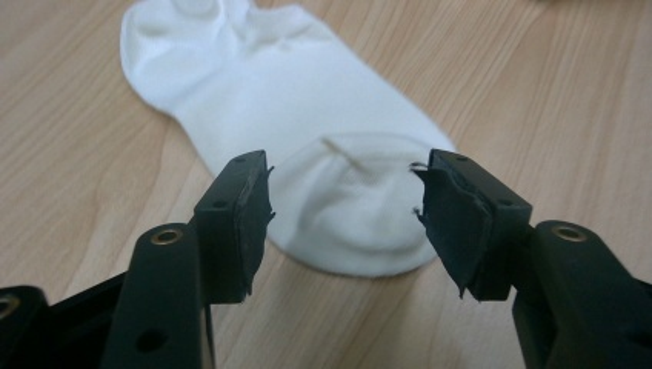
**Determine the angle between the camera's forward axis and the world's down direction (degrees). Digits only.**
26

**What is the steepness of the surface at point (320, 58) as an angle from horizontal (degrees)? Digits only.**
3

